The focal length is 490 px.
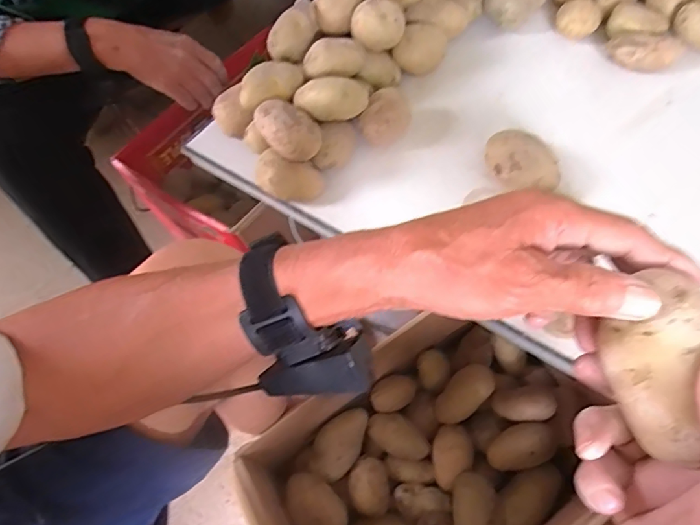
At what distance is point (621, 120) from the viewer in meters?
0.525

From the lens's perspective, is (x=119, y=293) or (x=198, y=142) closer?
(x=119, y=293)

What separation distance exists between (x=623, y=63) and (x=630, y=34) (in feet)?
0.098

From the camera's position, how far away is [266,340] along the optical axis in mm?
277

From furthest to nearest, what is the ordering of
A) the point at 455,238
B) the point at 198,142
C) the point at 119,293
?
the point at 198,142
the point at 119,293
the point at 455,238

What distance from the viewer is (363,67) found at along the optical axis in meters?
0.552

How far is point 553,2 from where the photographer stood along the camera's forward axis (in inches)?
24.17

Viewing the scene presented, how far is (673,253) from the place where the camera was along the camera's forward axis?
244mm

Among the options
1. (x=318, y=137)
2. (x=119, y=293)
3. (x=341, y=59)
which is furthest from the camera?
(x=341, y=59)

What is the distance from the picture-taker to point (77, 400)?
29.3 cm

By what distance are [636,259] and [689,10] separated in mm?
465

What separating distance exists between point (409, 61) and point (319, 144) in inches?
7.17

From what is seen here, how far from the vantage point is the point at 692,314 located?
22.6cm

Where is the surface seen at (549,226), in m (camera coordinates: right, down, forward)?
(0.100, -0.018, 0.240)

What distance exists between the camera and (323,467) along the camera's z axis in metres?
0.627

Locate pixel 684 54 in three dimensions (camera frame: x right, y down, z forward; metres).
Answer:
(0.389, -0.243, 0.552)

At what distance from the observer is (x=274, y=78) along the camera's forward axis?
51.9 centimetres

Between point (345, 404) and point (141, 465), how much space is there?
12.72 inches

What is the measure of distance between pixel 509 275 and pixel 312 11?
45.2cm

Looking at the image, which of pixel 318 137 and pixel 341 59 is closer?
pixel 318 137

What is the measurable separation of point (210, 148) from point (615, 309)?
478 millimetres

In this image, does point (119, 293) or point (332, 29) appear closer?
point (119, 293)

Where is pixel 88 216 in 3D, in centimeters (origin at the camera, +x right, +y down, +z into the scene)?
(-41.0, -7.3, 79.9)
